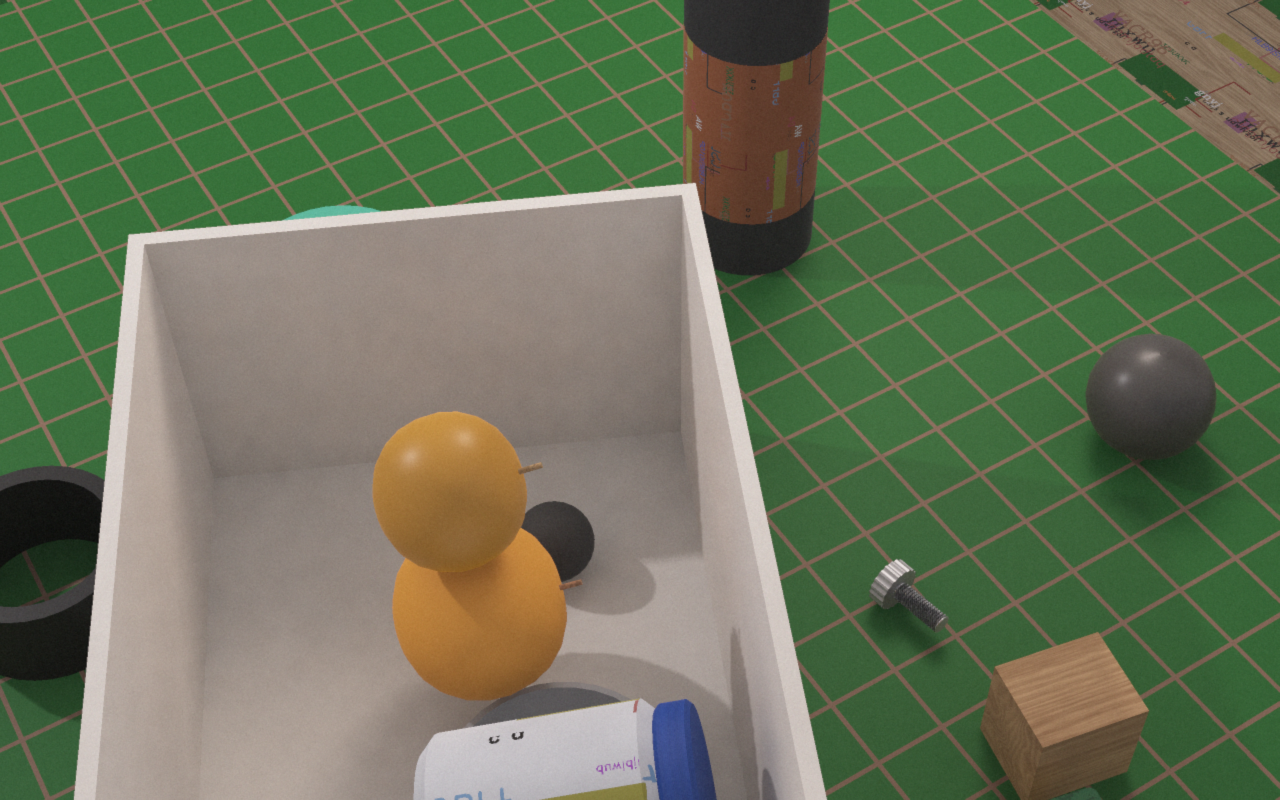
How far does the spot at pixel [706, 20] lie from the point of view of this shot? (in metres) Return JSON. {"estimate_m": 0.925}
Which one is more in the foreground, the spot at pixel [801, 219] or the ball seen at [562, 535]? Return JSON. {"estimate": "ball seen at [562, 535]"}
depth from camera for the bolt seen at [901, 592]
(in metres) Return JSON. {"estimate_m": 0.876}
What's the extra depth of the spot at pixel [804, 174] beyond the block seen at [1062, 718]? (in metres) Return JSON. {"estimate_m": 0.218}
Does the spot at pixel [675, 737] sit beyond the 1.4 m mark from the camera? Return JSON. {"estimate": false}
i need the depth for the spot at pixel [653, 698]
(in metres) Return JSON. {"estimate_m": 0.853}
